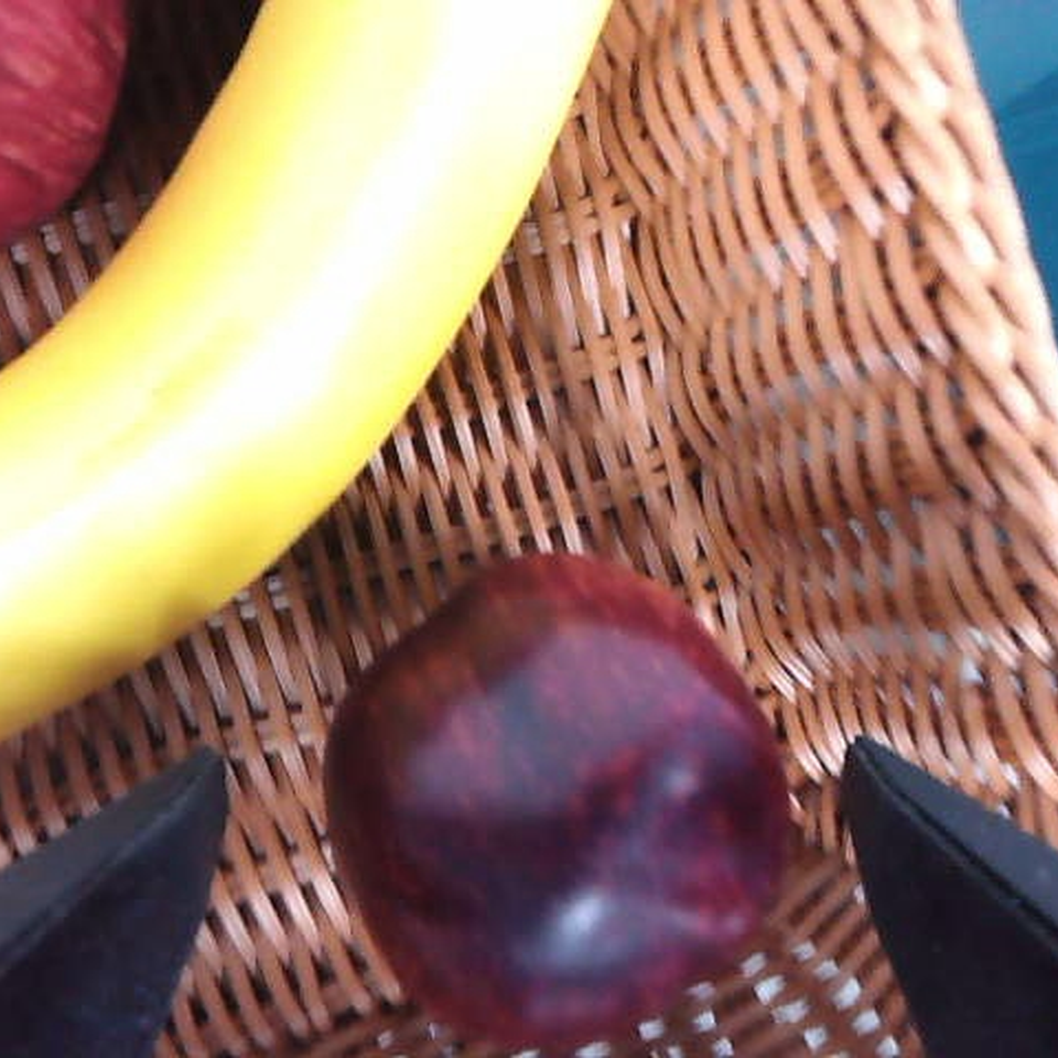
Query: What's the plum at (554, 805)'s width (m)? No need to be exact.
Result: About 0.05 meters across.
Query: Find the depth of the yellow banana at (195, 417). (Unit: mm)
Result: Roughly 125 millimeters.
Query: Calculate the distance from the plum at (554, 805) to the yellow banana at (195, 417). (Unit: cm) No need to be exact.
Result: Somewhere around 6 centimeters.
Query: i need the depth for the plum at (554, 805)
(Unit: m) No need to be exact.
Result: 0.11 meters.
